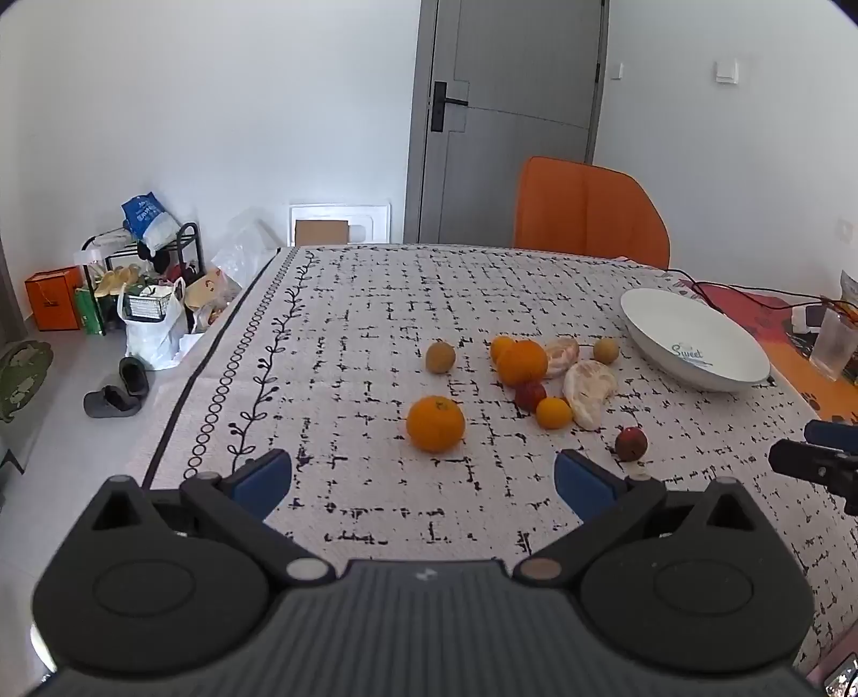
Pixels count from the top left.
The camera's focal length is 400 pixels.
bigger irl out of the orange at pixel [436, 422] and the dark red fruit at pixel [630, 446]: the orange
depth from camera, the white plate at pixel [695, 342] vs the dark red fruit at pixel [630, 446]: farther
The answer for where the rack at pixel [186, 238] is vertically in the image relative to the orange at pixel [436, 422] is up.
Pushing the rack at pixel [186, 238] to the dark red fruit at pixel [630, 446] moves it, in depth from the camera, closer
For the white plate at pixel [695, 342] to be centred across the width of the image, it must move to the left.
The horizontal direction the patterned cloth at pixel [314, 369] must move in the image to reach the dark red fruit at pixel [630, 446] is right.
